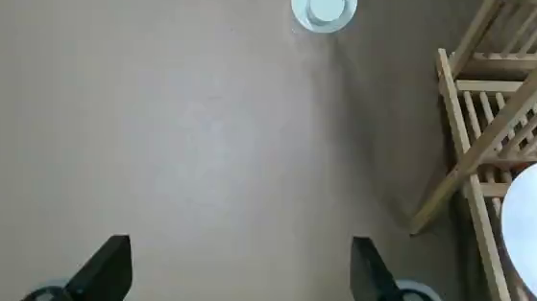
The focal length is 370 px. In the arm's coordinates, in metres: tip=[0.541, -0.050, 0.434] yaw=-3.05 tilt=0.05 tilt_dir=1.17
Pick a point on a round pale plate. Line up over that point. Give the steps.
Round pale plate: pixel (535, 207)
Going straight down, the gripper lands at: (269, 106)
Offset right in the picture ≈ 0.309 m
Offset up in the picture ≈ -0.093 m
Picture right, in the arm's axes = (cos(yaw), sin(yaw)) = (cos(-3.05), sin(-3.05)) = (-0.996, -0.091)
Picture up, in the arm's axes = (-sin(yaw), cos(yaw)) = (0.091, -0.996)
Move = offset right × picture right + offset up × picture up = 0.309 × (-0.996, -0.091) + (-0.093) × (0.091, -0.996) = (-0.316, 0.065) m
Target = tip + move = (0.541, -0.050) + (-0.316, 0.065) = (0.225, 0.015) m
Length of the move = √((-0.316)² + 0.065²) = 0.323 m
Already lined up (within 0.02 m)? 0.323 ≥ 0.02, so no
